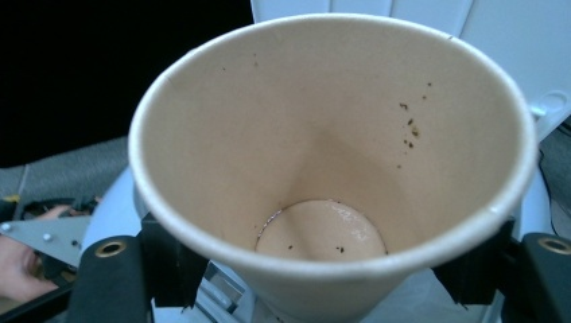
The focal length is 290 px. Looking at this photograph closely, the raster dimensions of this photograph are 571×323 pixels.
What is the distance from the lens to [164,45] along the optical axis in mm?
1193

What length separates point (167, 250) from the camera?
0.069m

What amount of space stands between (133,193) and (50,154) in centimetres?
152.1

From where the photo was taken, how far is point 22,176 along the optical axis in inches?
54.43

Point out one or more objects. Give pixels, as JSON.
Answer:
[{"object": "cup", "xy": [330, 167]}]

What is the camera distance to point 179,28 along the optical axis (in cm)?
117.8

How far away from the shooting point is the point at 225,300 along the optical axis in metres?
0.109

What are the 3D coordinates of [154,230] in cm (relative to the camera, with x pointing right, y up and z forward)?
(-3.1, -1.6, 6.9)

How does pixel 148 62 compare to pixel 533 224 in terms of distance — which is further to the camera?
pixel 148 62

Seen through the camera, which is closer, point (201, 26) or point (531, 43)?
point (531, 43)

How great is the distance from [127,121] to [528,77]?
4.925ft

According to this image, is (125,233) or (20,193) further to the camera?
(20,193)

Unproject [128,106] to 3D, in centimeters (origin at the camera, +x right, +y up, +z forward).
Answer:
(-70.0, 24.3, 130.4)

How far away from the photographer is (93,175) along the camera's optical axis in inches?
53.56

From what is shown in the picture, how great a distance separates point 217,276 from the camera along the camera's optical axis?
10.9 centimetres

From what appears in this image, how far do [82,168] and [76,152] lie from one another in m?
0.139

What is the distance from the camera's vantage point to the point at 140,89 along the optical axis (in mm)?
1273
